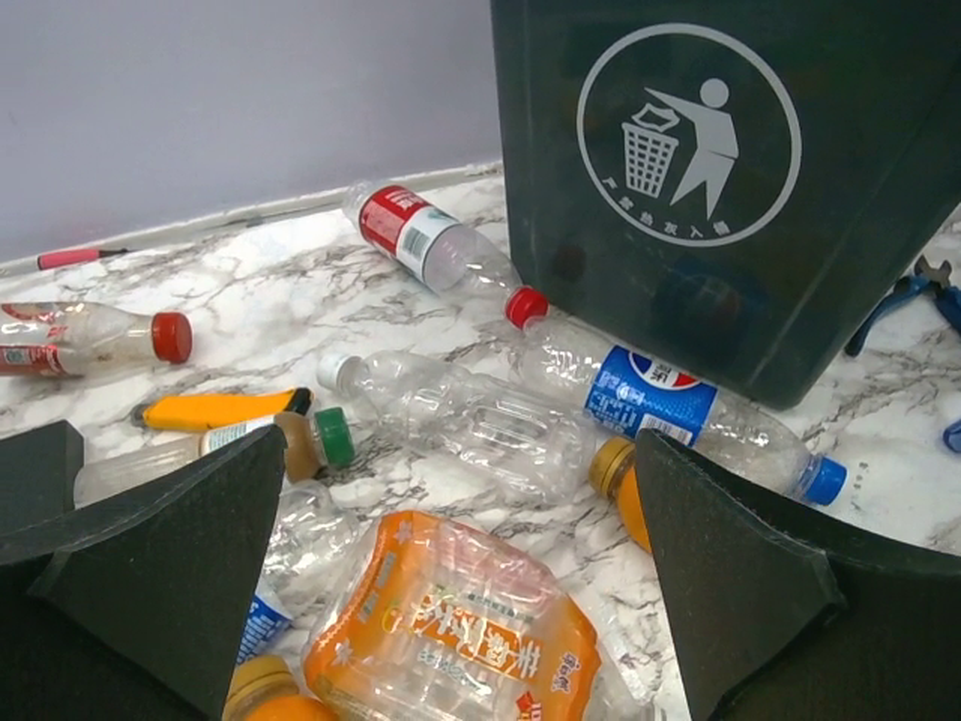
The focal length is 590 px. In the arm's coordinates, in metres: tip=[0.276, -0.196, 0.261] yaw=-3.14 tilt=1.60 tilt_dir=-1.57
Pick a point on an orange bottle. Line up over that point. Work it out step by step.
Orange bottle: pixel (265, 694)
Where the gripper would land: (476, 664)
Error right in the picture ≈ -0.108 m
Error up in the picture ≈ -0.013 m
Picture right, in the arm's axes = (cos(yaw), sin(yaw)) = (cos(-3.14), sin(-3.14)) = (-1.000, -0.002)
Picture up, in the arm's axes = (-sin(yaw), cos(yaw)) = (0.002, -1.000)
Move = error right · picture right + error up · picture up = -0.108 · (-1.000, -0.002) + (-0.013) · (0.002, -1.000) = (0.108, 0.013) m
New position = tip + move = (0.276, -0.196) + (0.108, 0.013) = (0.384, -0.183) m
Distance to move = √(0.108² + 0.013²) = 0.109 m
Lined up already (within 0.02 m)? 0.109 ≥ 0.02, so no
